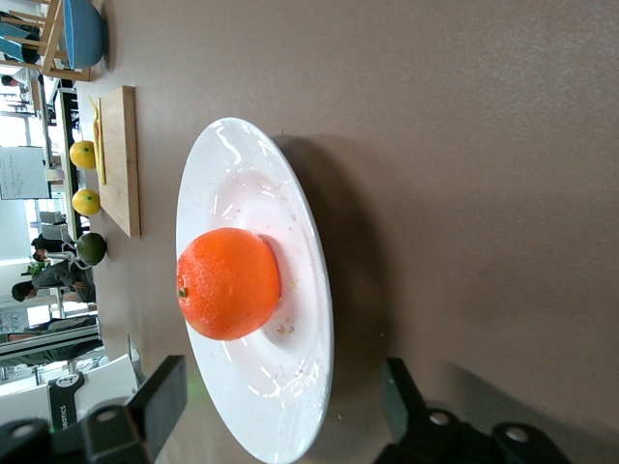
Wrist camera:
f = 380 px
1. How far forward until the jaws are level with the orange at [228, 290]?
6.2 cm from the fingertips.
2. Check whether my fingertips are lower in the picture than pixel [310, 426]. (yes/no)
No.
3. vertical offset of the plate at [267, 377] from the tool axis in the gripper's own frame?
Shift 5.8 cm down.
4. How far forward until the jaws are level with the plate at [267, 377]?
10.4 cm from the fingertips.
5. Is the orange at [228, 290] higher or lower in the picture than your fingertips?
In the picture, the orange at [228, 290] appears higher than the fingertips.
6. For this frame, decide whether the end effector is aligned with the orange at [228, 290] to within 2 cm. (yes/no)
no
